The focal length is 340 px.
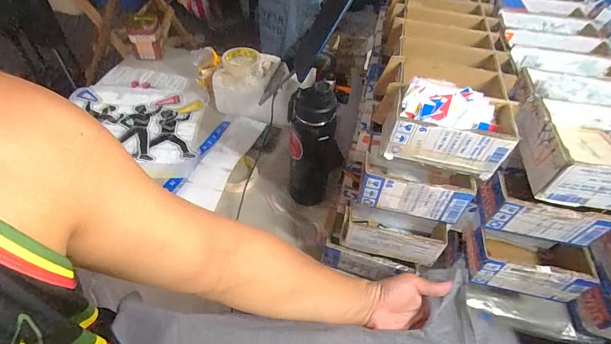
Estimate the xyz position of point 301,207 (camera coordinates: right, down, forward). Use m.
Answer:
(-0.009, 0.074, 0.715)

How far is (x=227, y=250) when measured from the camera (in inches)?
13.81

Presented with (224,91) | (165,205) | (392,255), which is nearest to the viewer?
(165,205)

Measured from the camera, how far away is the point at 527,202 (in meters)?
0.462

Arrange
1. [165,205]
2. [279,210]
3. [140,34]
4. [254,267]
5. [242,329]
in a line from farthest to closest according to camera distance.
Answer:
1. [140,34]
2. [279,210]
3. [242,329]
4. [254,267]
5. [165,205]

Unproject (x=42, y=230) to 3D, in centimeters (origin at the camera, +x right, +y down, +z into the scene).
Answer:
(-14.6, 3.2, 19.0)

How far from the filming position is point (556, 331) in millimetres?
587

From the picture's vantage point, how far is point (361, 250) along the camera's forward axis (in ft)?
1.844

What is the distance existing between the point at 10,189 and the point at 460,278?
0.507m

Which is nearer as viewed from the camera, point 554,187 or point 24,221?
point 24,221

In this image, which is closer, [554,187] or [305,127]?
[554,187]

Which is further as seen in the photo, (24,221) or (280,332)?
(280,332)

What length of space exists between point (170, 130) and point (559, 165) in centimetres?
79.9

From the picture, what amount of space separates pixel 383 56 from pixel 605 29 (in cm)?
42.6

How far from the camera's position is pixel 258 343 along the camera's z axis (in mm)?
416

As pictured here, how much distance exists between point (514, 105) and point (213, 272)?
0.445m

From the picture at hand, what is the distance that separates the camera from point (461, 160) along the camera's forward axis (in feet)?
1.499

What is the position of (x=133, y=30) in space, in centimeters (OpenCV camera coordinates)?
(-51.3, -42.2, 102.1)

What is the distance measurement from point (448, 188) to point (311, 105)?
0.791 ft

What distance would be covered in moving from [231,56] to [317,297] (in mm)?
687

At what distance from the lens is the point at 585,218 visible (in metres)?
0.455

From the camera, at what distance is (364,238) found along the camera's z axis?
21.09 inches

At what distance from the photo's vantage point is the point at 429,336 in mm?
432
